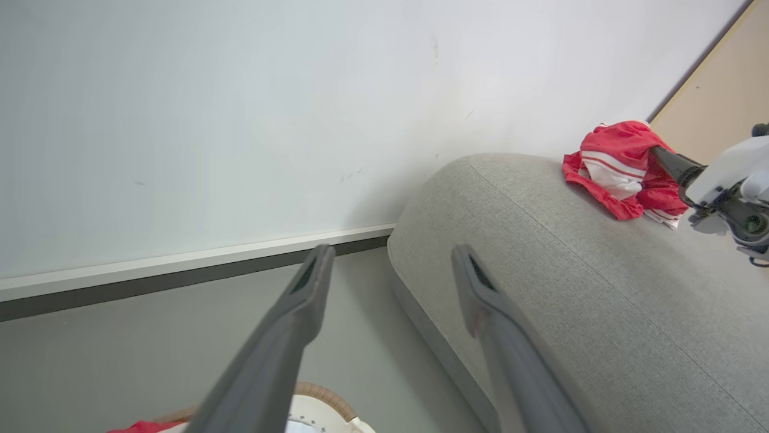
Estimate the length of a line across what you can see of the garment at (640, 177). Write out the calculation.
Actual span ≈ 17.2 cm
Endpoints: (585, 137), (685, 210)
Span in pixels = sqrt((685 - 585)^2 + (210 - 137)^2) = 124 px
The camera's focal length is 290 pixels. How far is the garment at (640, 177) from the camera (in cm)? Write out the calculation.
Depth = focal length * actual span / span in pixels = 290 * 17.2 / 124 = 40.2 cm
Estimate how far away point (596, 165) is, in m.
0.397
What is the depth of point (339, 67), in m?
0.377
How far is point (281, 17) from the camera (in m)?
0.306
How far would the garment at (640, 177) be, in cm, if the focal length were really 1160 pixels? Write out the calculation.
Depth = focal length * actual span / span in pixels = 1160 * 17.2 / 124 = 160.9 cm
